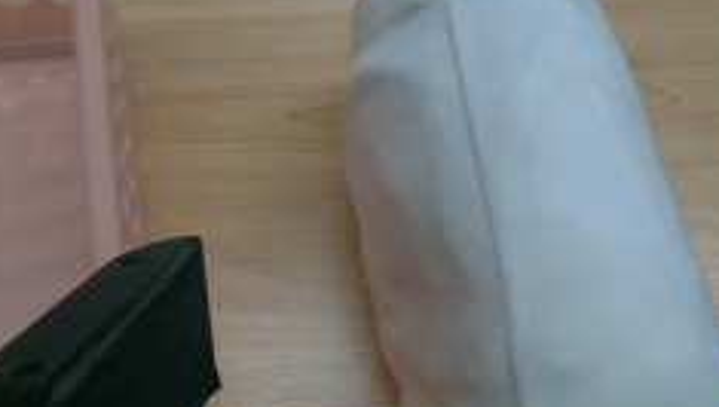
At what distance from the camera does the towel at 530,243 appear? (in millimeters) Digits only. 131
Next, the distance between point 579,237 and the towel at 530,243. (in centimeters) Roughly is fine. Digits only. 1
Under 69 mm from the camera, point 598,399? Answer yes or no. no
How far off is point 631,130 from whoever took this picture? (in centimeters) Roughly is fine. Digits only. 15
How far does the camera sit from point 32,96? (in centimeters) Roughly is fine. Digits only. 24
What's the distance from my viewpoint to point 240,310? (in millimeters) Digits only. 213
